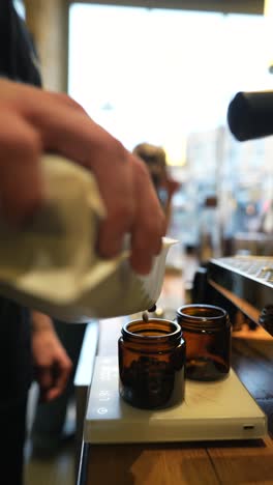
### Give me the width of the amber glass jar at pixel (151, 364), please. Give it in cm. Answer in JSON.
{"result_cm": 5.9}

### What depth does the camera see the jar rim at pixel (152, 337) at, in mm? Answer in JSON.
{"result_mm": 497}

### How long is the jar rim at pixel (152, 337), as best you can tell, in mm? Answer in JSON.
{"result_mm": 54}

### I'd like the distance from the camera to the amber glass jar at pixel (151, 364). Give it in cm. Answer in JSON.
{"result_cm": 49.6}

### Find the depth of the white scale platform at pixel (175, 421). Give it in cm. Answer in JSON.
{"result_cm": 48.6}

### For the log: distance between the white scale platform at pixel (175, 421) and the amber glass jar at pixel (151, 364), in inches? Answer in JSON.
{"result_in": 2.1}

